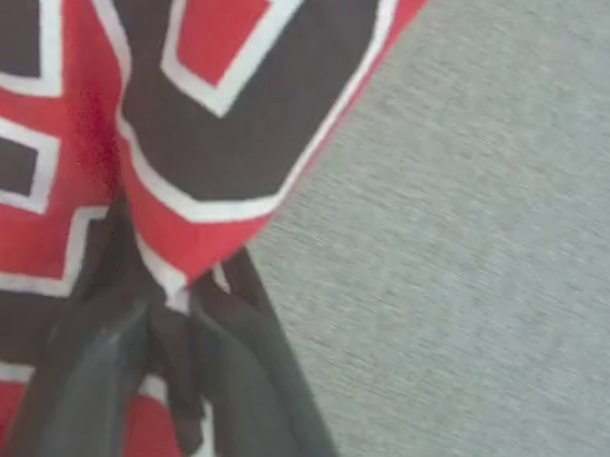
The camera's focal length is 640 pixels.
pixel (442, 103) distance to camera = 7.6 in.
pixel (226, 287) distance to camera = 3.3 in.
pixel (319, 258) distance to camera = 7.1 in.
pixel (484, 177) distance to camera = 7.9 in.
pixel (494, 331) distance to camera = 8.1 in.
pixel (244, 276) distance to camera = 3.3 in.
